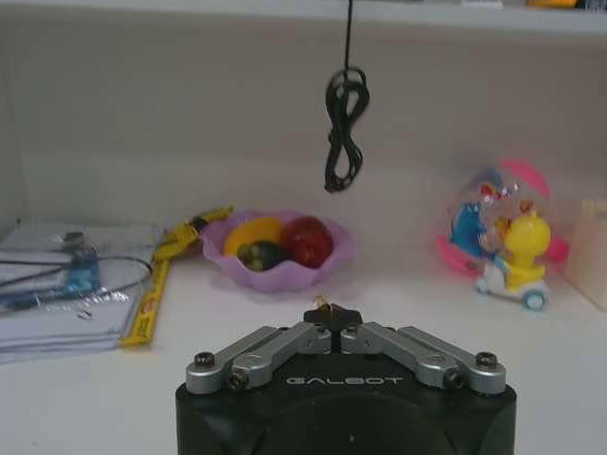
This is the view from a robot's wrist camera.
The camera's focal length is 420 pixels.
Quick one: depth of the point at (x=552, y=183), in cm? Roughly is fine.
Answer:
67
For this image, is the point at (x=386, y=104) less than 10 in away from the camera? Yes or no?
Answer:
No.
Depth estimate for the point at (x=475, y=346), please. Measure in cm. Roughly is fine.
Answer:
46
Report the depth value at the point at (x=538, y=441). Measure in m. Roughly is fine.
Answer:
0.34
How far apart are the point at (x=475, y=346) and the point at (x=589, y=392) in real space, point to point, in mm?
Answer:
107
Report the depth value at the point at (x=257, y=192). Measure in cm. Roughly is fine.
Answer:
69
